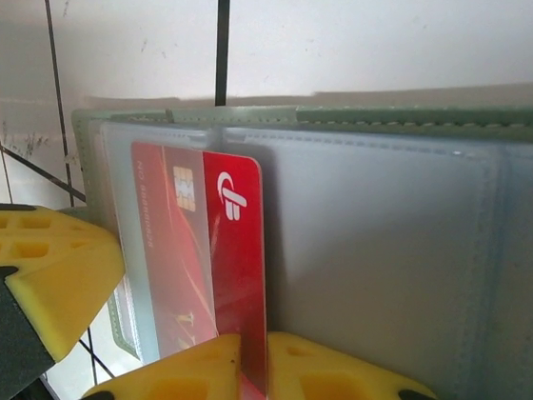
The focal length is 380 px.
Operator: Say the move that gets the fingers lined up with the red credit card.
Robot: left 0.3 inches, up 1.0 inches
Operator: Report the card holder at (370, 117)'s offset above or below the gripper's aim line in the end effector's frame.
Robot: up 2.3 inches
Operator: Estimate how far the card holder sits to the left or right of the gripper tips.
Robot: right 0.8 inches
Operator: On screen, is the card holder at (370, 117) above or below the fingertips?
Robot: above
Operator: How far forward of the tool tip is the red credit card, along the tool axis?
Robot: 0.4 inches
